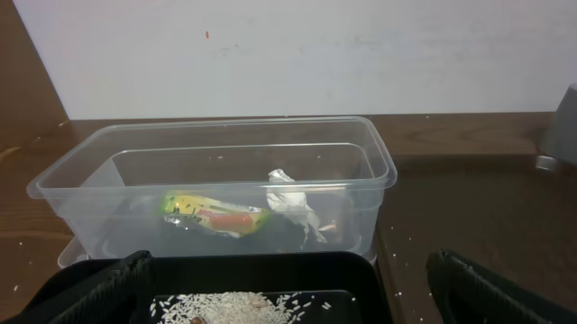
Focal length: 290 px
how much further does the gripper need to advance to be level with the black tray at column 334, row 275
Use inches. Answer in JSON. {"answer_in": 4.9}
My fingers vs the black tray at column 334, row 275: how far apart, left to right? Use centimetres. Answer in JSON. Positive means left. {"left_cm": -3.9}
